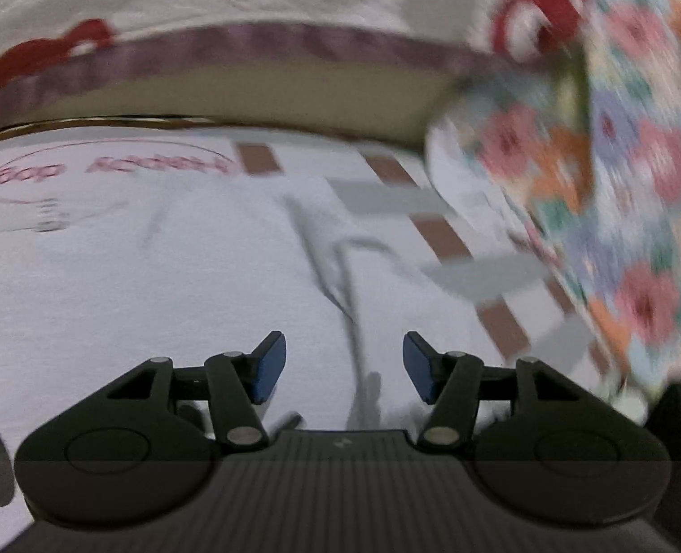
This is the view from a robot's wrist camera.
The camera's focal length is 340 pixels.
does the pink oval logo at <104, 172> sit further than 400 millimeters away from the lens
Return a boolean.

false

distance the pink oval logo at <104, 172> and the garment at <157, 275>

136 millimeters

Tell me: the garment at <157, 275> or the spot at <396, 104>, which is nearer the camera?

the garment at <157, 275>

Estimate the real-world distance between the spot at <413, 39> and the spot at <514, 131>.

297 millimeters

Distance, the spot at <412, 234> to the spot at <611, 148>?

448 millimeters

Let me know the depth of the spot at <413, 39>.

344 millimeters

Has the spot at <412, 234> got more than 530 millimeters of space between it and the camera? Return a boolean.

false

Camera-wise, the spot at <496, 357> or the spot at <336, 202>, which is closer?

the spot at <496, 357>

